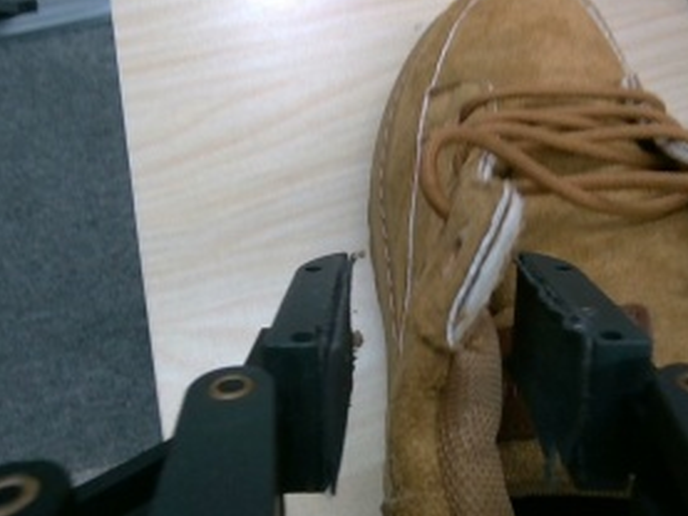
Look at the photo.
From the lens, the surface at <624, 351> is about 7 centimeters away.
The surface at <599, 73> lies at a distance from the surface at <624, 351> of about 14 centimeters.
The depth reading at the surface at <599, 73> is 18 centimeters.
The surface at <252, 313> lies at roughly 23 centimeters from the camera.
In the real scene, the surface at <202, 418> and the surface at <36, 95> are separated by 125 centimeters, point to point.
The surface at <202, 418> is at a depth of 6 centimeters.
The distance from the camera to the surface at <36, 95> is 112 centimeters.
